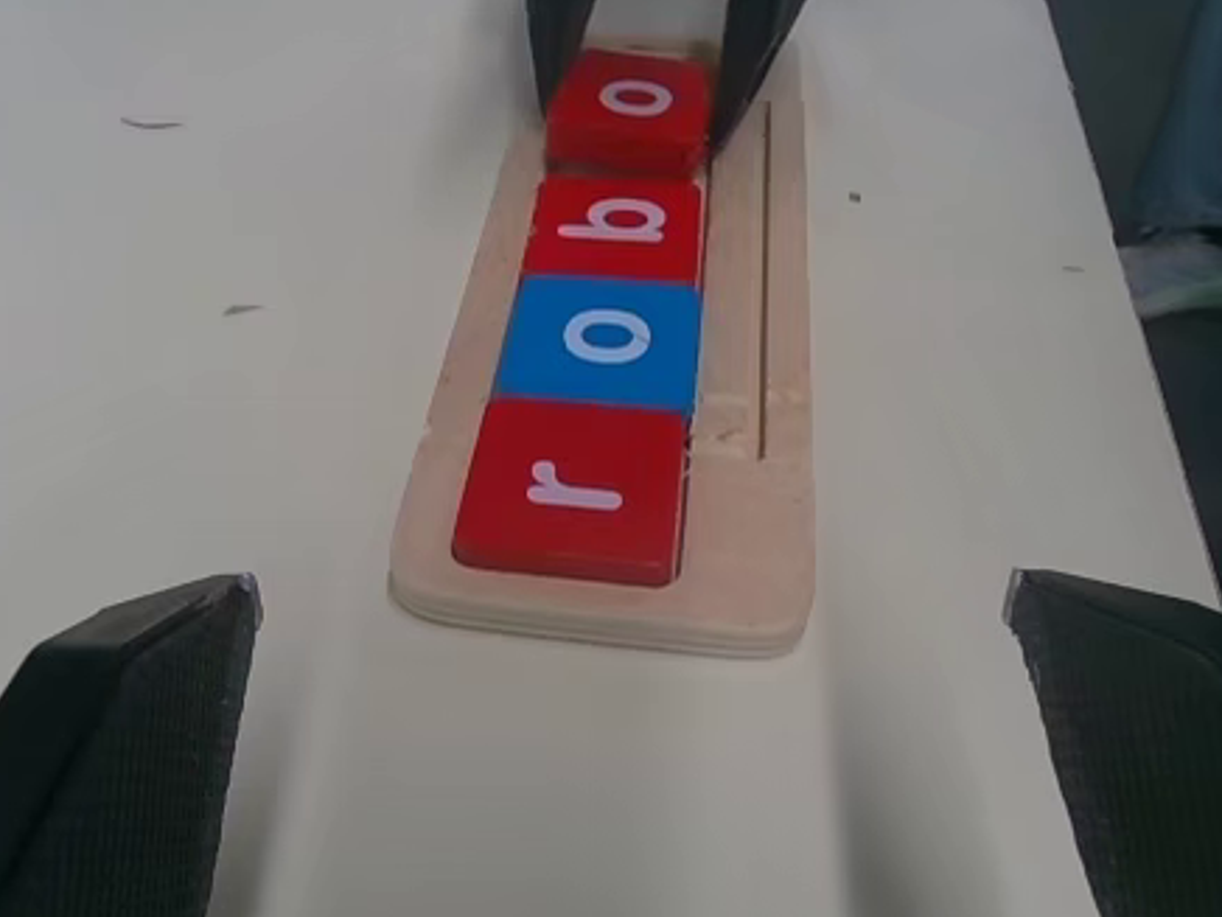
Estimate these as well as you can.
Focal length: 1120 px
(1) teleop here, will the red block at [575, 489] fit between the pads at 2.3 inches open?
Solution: Yes.
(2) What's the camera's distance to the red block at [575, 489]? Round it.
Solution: 7 inches.
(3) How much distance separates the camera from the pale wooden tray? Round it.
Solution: 7 inches.
